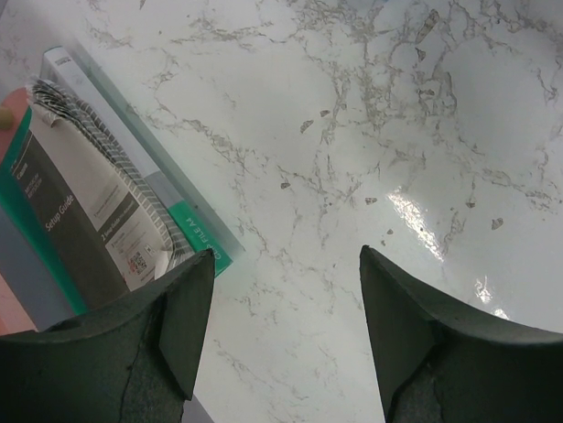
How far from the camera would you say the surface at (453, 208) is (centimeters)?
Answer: 29.9 cm
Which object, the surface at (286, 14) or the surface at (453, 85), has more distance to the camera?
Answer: The surface at (286, 14)
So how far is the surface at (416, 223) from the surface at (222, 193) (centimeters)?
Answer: 20.1 cm
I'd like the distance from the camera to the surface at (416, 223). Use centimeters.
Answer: 31.4 cm
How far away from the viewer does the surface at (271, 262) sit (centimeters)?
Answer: 38.4 cm
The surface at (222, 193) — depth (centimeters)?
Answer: 39.1 cm
